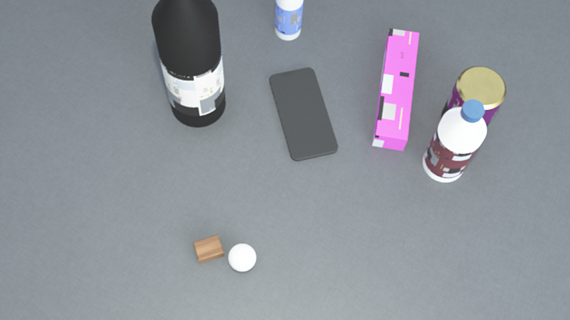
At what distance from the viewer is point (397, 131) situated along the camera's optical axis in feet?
3.641

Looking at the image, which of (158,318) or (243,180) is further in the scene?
(243,180)

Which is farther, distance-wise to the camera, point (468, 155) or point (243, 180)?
point (243, 180)

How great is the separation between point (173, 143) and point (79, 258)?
22.6cm

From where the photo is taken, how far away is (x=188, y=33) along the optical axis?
926 millimetres

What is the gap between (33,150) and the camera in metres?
1.121

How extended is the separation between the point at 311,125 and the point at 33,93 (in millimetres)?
449

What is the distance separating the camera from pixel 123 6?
4.063 ft

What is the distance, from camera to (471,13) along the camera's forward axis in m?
1.255

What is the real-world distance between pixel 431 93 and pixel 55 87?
611 mm

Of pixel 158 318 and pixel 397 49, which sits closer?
pixel 158 318

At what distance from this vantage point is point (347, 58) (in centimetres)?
121.0

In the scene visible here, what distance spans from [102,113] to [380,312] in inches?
20.86

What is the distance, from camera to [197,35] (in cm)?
93.2

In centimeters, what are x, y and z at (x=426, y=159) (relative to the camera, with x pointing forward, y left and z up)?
(110.9, -21.7, 0.0)

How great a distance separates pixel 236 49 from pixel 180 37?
288 mm

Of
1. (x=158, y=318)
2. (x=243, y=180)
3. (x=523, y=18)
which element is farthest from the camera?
(x=523, y=18)

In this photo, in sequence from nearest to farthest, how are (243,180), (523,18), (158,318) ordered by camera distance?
(158,318), (243,180), (523,18)

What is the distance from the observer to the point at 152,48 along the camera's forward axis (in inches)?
47.45

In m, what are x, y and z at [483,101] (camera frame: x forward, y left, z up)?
(1.056, -0.289, 0.086)

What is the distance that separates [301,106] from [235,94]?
110 mm

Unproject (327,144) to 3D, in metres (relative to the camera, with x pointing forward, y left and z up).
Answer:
(1.132, -0.067, 0.024)

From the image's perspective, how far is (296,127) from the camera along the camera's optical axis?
1.143 meters
